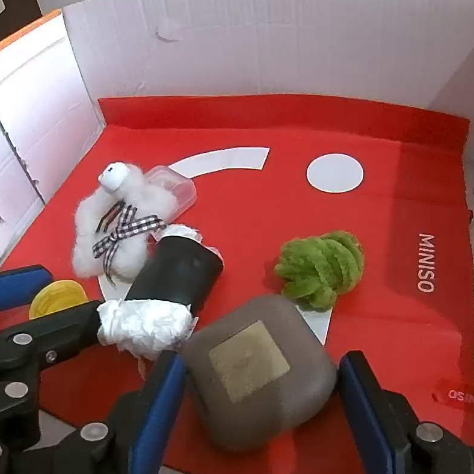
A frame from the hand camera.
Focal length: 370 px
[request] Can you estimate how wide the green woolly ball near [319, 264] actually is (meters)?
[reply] 0.033 meters
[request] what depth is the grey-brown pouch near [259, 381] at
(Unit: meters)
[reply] 0.115 meters
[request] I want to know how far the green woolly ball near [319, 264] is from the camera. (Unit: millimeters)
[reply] 141 millimeters
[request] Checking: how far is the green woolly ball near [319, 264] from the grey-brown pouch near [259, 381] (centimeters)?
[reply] 5.1 centimeters
